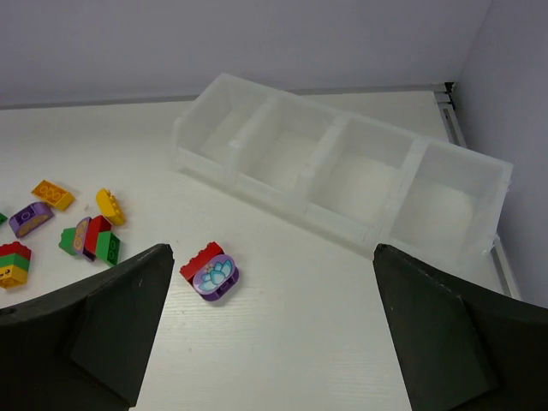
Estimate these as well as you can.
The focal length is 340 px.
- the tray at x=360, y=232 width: 19 cm
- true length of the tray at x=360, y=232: 48 cm
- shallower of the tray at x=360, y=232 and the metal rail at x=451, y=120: The tray
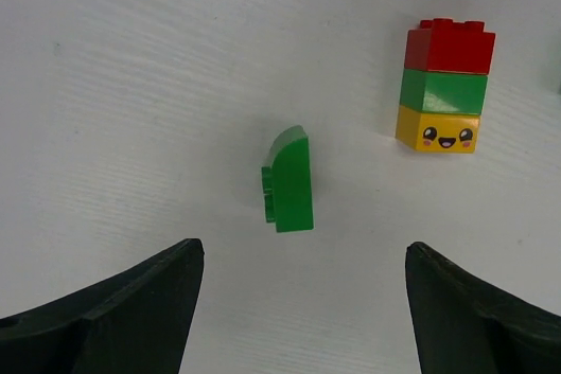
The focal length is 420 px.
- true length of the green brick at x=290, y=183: 5 cm
